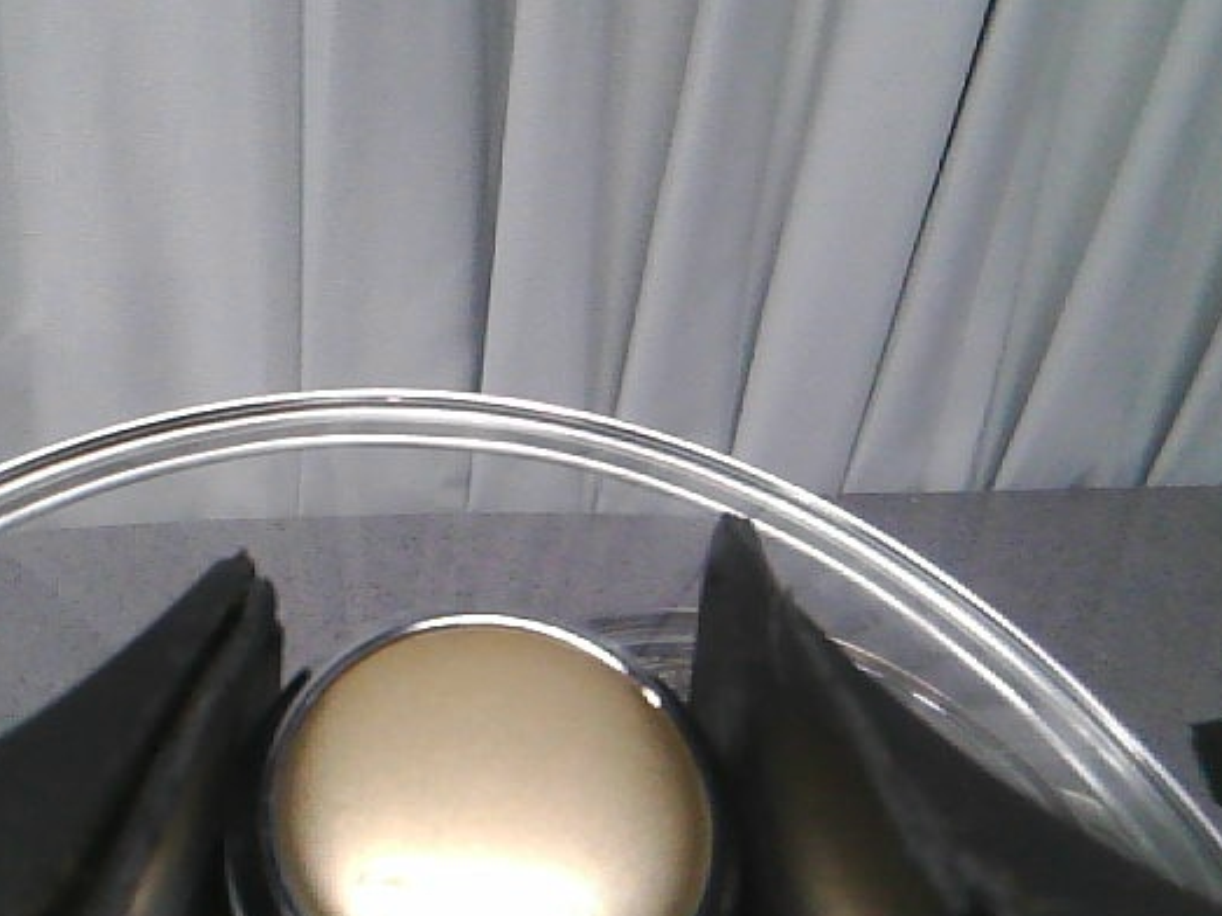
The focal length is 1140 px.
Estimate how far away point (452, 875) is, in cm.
9.0
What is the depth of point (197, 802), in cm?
8.9
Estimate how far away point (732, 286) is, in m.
0.77
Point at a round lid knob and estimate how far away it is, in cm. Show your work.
Position in the image: (487, 795)
Opposite edges: (273, 832), (704, 781)
Span in the image = sqrt((704 - 273)^2 + (832 - 781)^2) = 434 px
Real span ≈ 3.7 cm
Distance = focal length * real span / span in the image = 1140 * 3.7 / 434 = 9.7 cm
